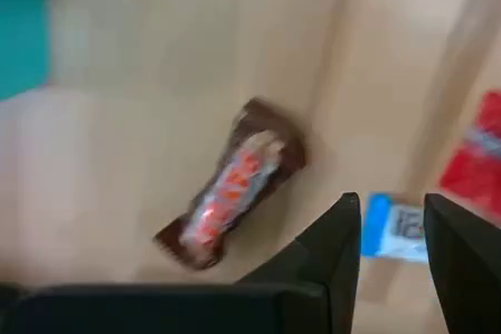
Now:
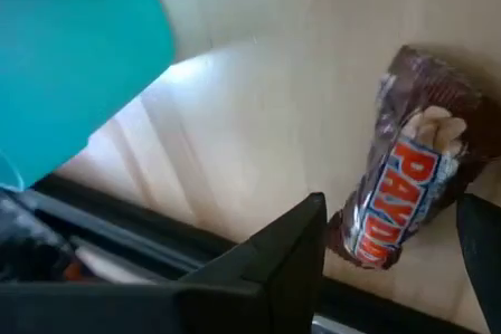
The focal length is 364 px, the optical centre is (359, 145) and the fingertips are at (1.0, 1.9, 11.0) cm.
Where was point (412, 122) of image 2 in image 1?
[252, 138]
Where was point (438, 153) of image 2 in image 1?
[265, 159]
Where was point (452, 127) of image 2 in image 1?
[275, 145]
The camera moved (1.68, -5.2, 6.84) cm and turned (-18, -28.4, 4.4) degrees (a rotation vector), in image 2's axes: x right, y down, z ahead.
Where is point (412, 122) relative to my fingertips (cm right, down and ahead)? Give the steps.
In image 1: (252, 138)
Lens distortion: small
With the camera's turn undone = (252, 138) rotated by (18, 28.4, -4.4) degrees = (432, 20)
Disparity in y = 20 - 122 = -102 px
Pixels from centre = 20 - 145 = -125 px
Depth = (focal length · move down - pixels from centre · move ahead) / disparity = (364 · (-5.2) - (-125) · 6.84) / (-102) = (-1892.8 - (-855)) / (-102) = -1037.8 / (-102) = 10.2 cm
Right of the camera = (x - centre x) · depth / focal length = (412 - 359) · 10.2 / 364 = 1.5 cm
Down from the camera = (y - centre y) · depth / focal length = (122 - 145) · 10.2 / 364 = -0.6 cm
Offset = (right, down, depth) - fingertips = (1.5, -0.6, 10.2) - (1.0, 1.9, 11.0) = (0.5, -2.5, -0.8) cm
If I closed now, would that point be between the fingertips? no
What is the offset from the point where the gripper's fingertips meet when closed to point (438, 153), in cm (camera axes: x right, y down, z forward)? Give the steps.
In image 1: (265, 159)
Lens distortion: small
With the camera's turn undone = (265, 159) rotated by (18, 28.4, -4.4) degrees = (447, 40)
Disparity in y = 40 - 153 = -113 px
Pixels from centre = 40 - 145 = -105 px
Depth = (focal length · move down - pixels from centre · move ahead) / disparity = (364 · (-5.2) - (-105) · 6.84) / (-113) = (-1892.8 - (-718.2)) / (-113) = -1174.6 / (-113) = 10.4 cm
Right of the camera = (x - centre x) · depth / focal length = (438 - 359) · 10.4 / 364 = 2.3 cm
Down from the camera = (y - centre y) · depth / focal length = (153 - 145) · 10.4 / 364 = 0.2 cm
Offset = (right, down, depth) - fingertips = (2.3, 0.2, 10.4) - (1.0, 1.9, 11.0) = (1.3, -1.7, -0.6) cm
If I closed now, would that point be between the fingertips? maybe
